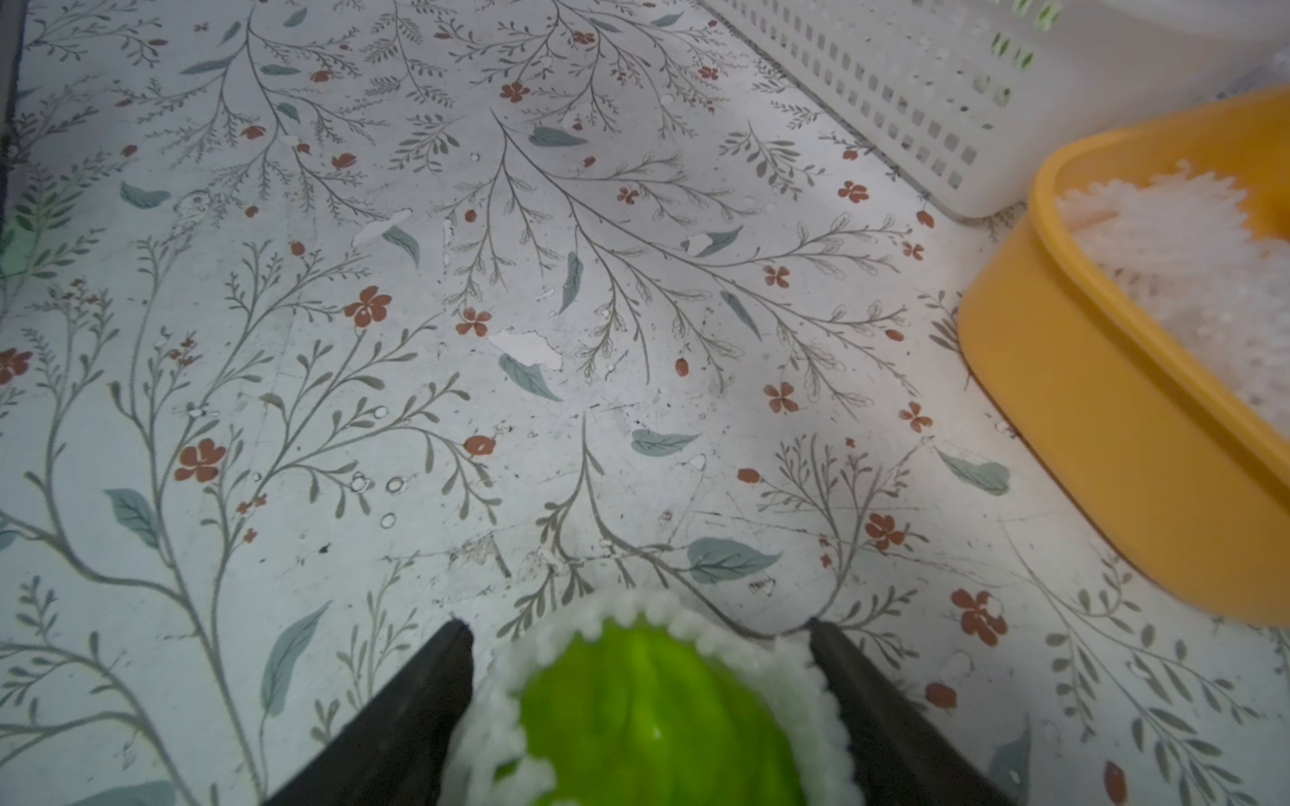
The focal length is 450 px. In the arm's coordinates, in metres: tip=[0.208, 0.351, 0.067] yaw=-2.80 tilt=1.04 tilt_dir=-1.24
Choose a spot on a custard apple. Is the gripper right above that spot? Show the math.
Custard apple: pixel (648, 720)
Spot straight below the gripper: (636, 668)
Offset right in the picture ≈ 0.000 m
Offset up in the picture ≈ -0.011 m
Picture right, in the arm's axes = (cos(yaw), sin(yaw)) = (cos(-2.80), sin(-2.80)) = (-0.942, -0.335)
Picture up, in the arm's axes = (-sin(yaw), cos(yaw)) = (0.335, -0.942)
Move = offset right × picture right + offset up × picture up = 0.000 × (-0.942, -0.335) + (-0.011) × (0.335, -0.942) = (-0.004, 0.010) m
Goal = tip + move = (0.208, 0.351) + (-0.004, 0.010) = (0.204, 0.361) m
Length of the move = √((-0.004)² + 0.010²) = 0.011 m
Lined up (within 0.02 m)? 0.011 < 0.02, so yes
